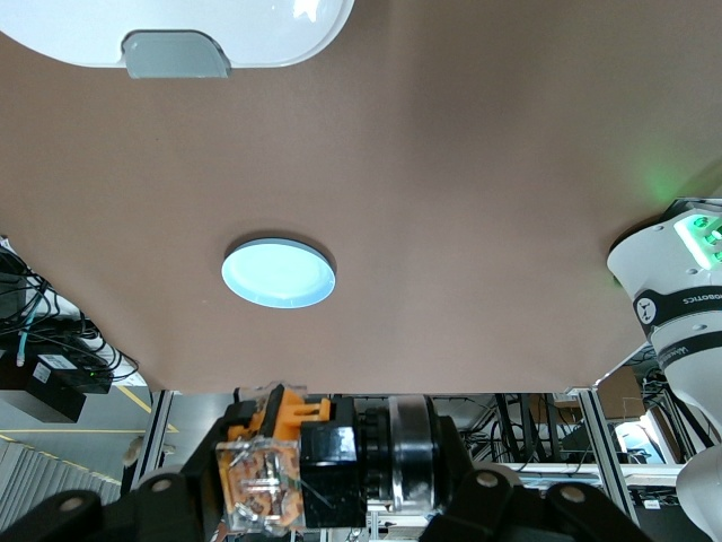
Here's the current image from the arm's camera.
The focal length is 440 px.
[INFO] the point at (123,521) camera range: 4 inches
[INFO] depth to the point at (126,41): 11 inches
[INFO] less depth (the point at (584,398) vs the point at (697,198)): the point at (697,198)
